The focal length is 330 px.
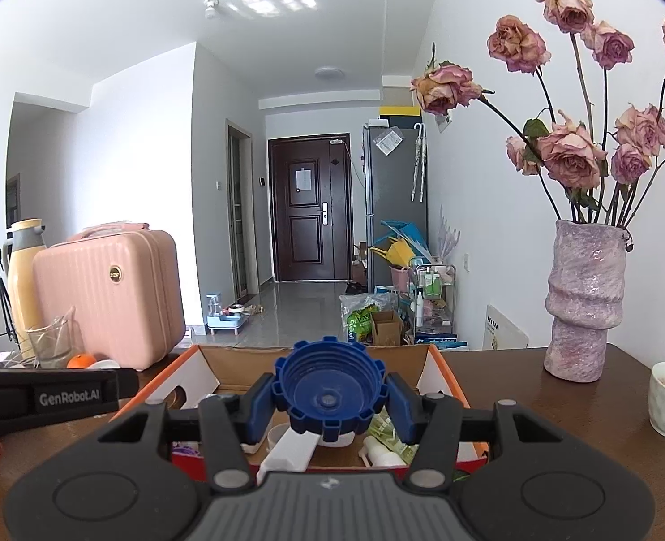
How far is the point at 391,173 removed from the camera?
2.875m

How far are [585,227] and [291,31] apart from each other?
304.0 centimetres

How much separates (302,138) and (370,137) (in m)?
1.982

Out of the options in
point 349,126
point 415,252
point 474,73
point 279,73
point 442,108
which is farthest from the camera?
point 349,126

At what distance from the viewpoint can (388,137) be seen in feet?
9.212

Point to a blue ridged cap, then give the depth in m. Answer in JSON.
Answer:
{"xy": [329, 384], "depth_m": 0.138}

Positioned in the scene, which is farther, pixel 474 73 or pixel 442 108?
pixel 474 73

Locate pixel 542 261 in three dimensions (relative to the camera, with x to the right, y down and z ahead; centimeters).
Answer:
(66.6, -4.3, 91.0)

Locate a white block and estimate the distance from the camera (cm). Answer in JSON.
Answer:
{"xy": [292, 449], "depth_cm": 20.2}

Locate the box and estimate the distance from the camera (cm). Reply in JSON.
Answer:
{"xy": [250, 362], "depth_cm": 43.4}

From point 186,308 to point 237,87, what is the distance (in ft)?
8.566

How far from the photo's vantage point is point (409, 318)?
2157 mm

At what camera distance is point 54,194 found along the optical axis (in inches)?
105.71

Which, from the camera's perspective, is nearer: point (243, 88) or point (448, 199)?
point (448, 199)

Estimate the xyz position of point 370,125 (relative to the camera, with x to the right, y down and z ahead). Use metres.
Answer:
(0.337, -1.321, 2.814)

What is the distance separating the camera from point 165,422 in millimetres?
73

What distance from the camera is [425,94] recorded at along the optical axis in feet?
1.006

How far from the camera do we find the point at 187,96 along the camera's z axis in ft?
8.001

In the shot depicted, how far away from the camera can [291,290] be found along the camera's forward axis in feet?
14.417

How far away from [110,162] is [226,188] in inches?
50.72
